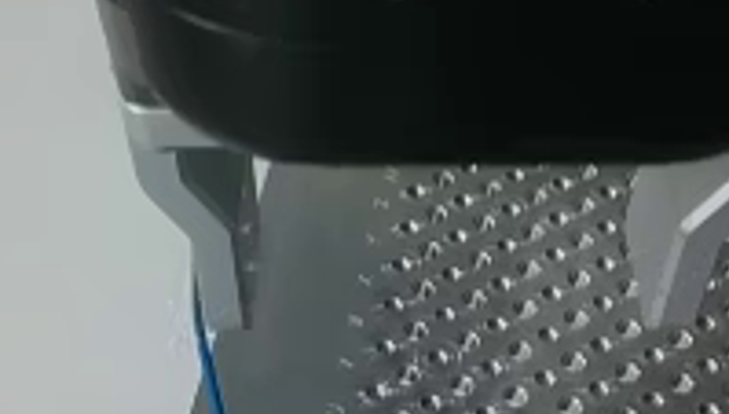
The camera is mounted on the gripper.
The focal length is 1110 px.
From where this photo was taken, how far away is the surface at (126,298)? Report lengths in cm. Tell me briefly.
The distance between the lens and the surface at (126,298) is 42.6 centimetres.
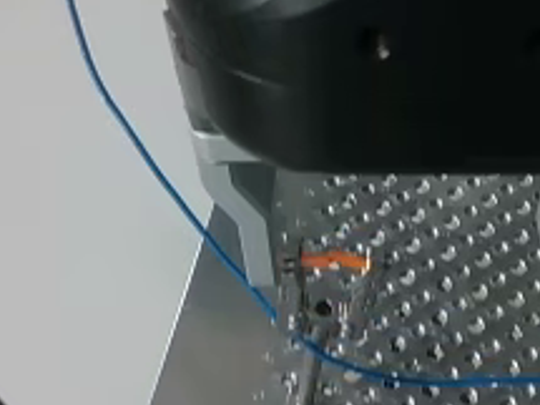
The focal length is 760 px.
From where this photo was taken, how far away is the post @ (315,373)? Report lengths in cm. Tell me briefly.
The distance between the lens and the post @ (315,373) is 32.3 centimetres.
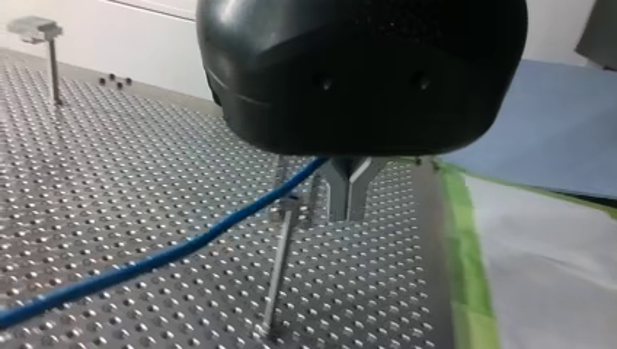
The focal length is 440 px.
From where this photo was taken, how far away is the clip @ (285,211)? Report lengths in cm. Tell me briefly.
The distance between the lens and the clip @ (285,211) is 29.5 centimetres.
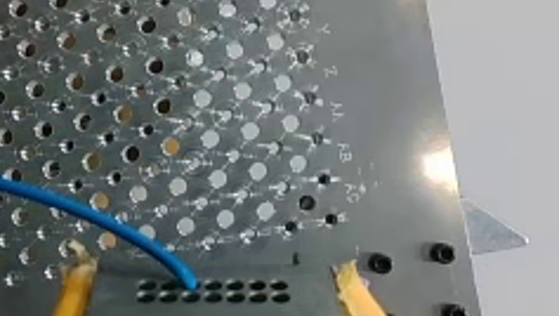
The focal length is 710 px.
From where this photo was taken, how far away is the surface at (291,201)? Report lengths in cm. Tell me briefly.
The distance between the lens and the surface at (291,201) is 34.7 centimetres.
